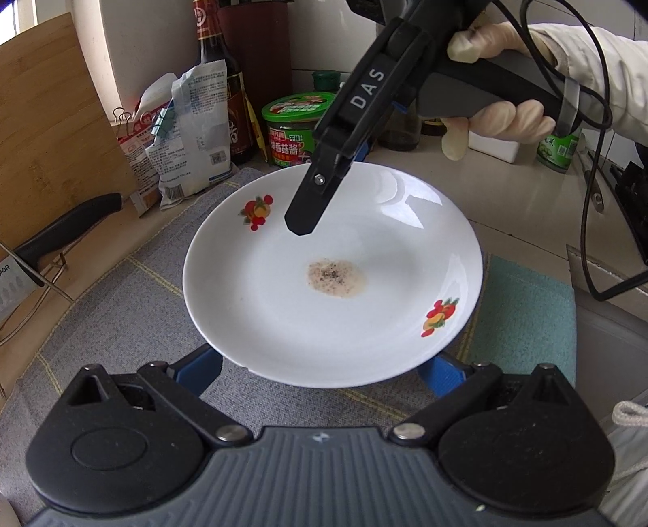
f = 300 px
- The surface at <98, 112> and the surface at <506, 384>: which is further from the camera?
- The surface at <98, 112>.
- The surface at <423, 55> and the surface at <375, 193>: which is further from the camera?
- The surface at <375, 193>.
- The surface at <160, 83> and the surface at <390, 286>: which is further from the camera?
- The surface at <160, 83>.
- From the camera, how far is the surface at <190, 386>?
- About 102 millimetres.
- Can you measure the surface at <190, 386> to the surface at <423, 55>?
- About 183 millimetres.
